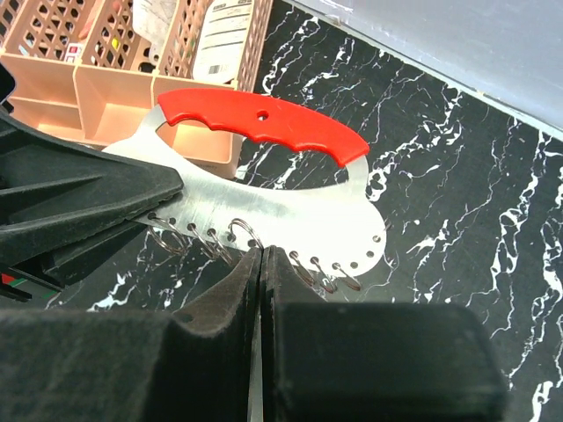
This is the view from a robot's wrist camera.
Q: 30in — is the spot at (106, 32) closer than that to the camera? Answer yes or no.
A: yes
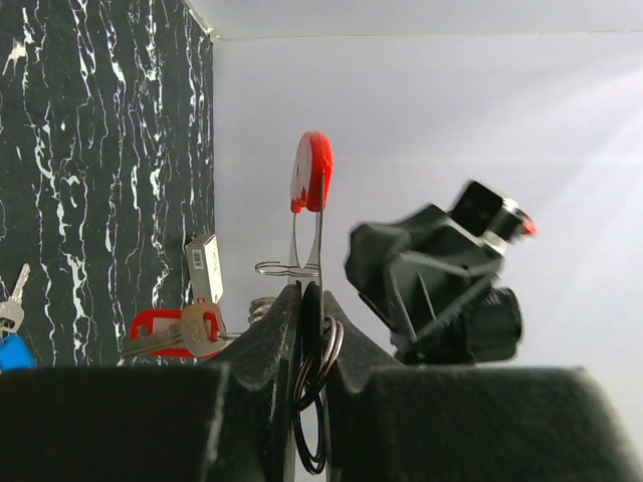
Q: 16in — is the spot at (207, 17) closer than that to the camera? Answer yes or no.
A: no
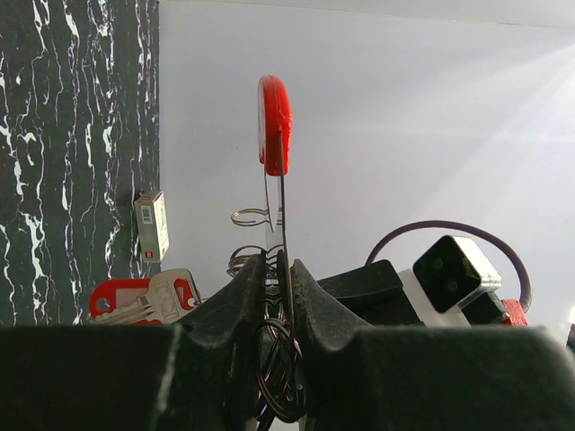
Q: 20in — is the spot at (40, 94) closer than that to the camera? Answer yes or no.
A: yes
